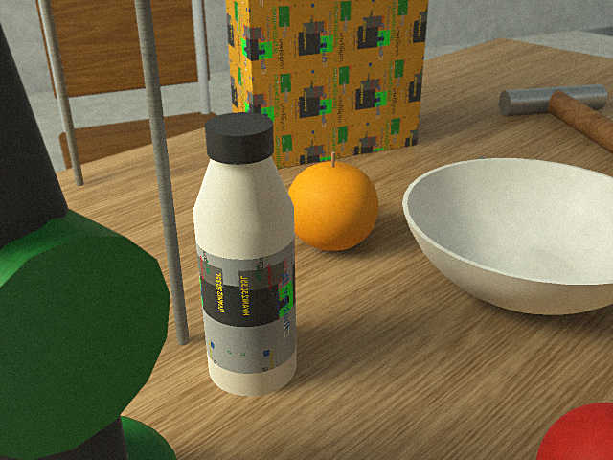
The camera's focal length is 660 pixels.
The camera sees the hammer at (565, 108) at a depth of 66 cm.
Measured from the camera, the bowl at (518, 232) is 47 cm away.
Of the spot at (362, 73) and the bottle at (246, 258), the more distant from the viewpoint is the spot at (362, 73).
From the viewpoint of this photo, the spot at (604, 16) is 487 cm away.
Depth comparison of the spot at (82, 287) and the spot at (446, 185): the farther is the spot at (446, 185).
